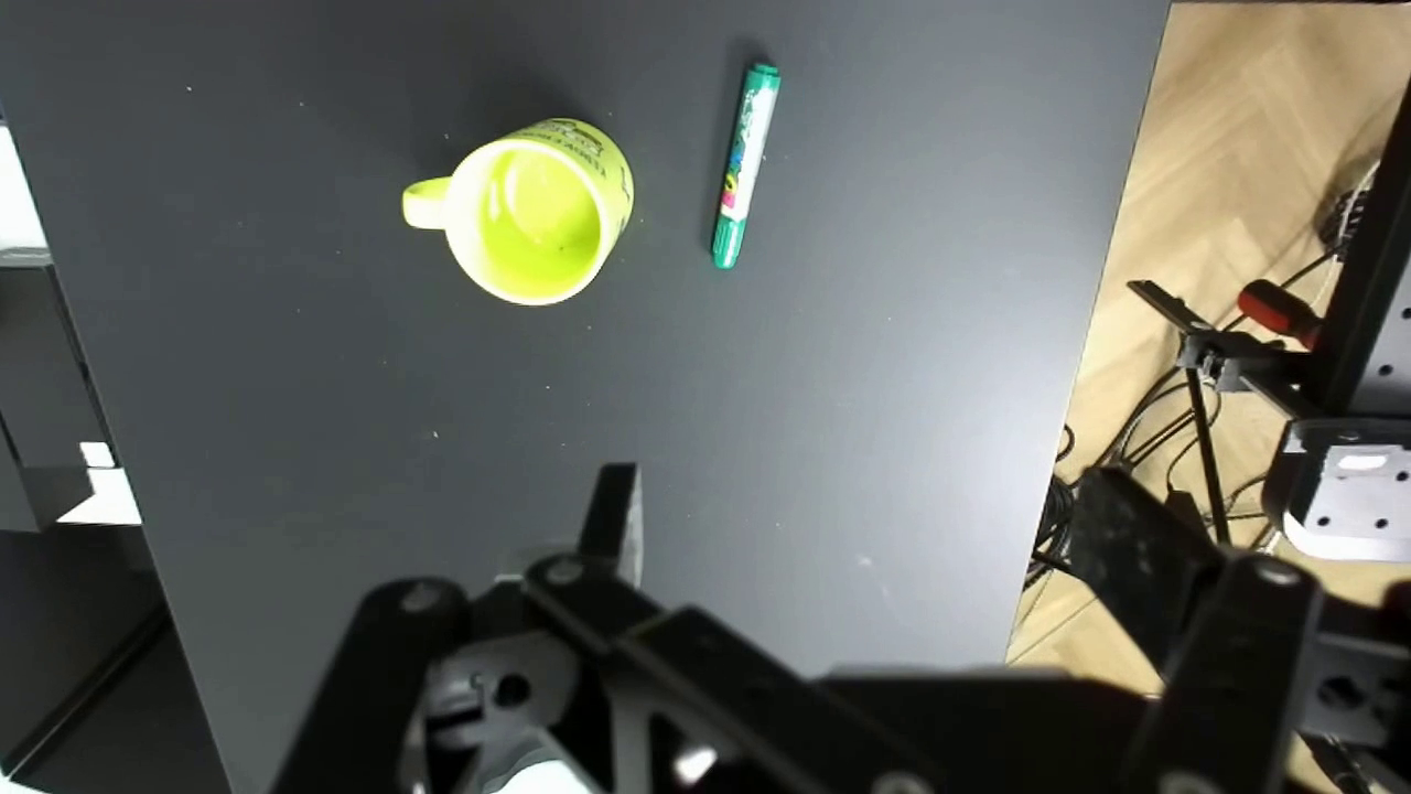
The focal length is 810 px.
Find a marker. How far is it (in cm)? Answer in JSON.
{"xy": [762, 78], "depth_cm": 44.9}
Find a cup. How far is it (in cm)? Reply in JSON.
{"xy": [531, 205], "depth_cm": 50.3}
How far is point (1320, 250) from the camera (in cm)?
124.3
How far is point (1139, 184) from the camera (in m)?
1.220
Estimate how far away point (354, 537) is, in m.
0.650
